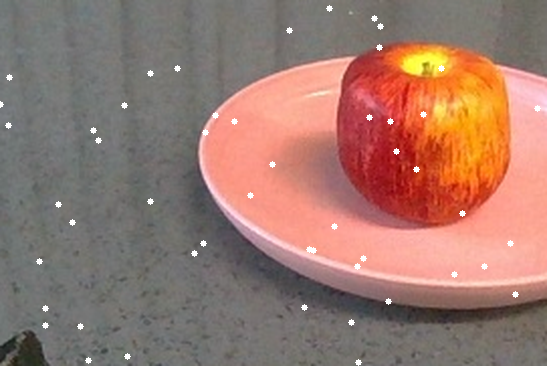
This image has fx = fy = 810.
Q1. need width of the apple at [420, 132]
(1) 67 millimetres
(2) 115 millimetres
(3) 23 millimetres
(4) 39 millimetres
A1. 1

